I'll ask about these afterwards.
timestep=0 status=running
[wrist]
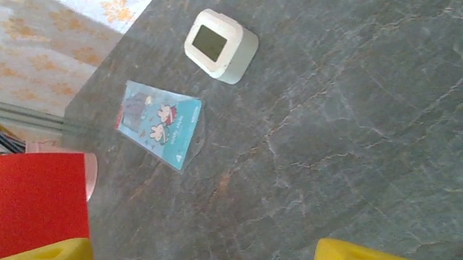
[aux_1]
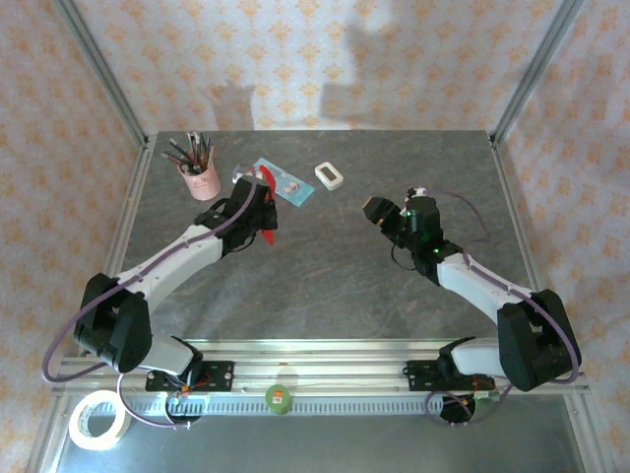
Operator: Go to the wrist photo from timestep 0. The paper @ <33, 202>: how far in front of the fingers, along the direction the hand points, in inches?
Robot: 4.5 inches or so.
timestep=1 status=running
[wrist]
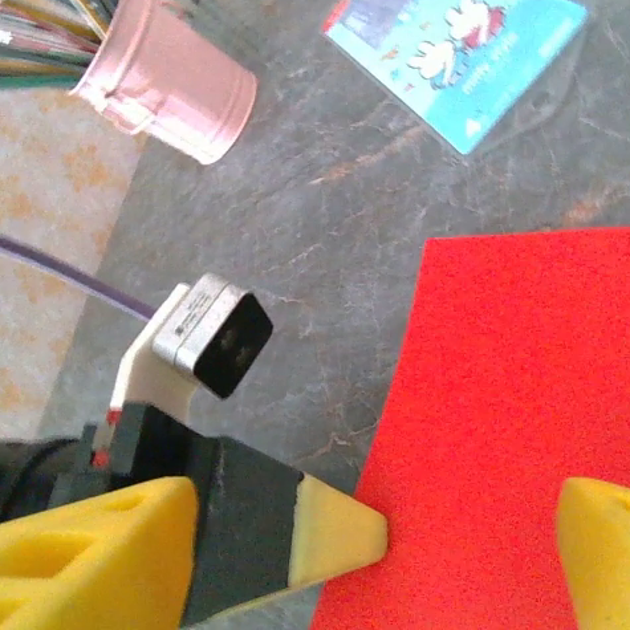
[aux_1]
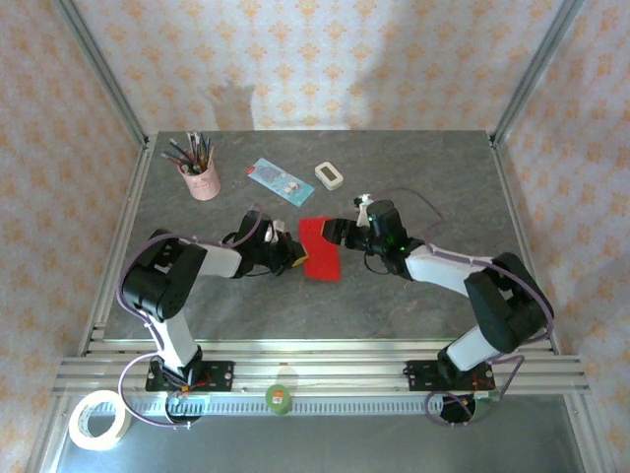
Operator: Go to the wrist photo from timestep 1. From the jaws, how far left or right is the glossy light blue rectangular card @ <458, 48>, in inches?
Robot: Maybe 1.7 inches to the right.
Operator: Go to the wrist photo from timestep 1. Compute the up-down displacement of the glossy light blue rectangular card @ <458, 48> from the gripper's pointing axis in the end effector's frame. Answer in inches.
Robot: Move 3.0 inches up.
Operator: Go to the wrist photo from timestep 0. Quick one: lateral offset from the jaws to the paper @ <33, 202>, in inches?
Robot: Estimate: 4.8 inches to the left.
